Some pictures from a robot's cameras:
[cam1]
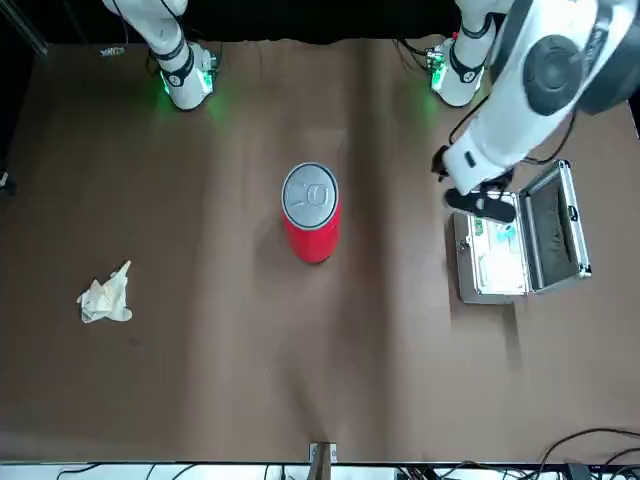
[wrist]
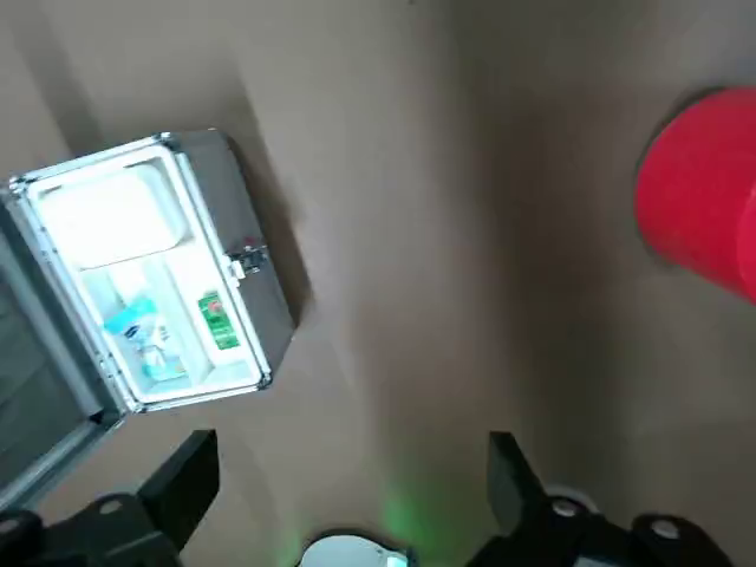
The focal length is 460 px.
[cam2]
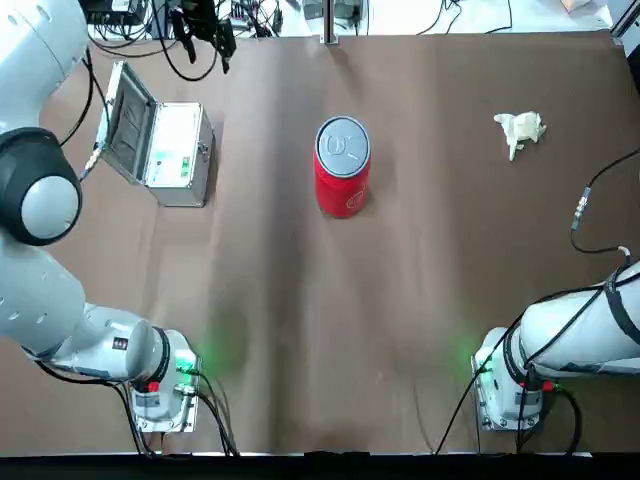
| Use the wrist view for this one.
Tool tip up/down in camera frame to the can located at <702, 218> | up |
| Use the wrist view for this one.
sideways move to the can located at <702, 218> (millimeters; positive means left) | -272 |
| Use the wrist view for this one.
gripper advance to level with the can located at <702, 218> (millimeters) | 237 |
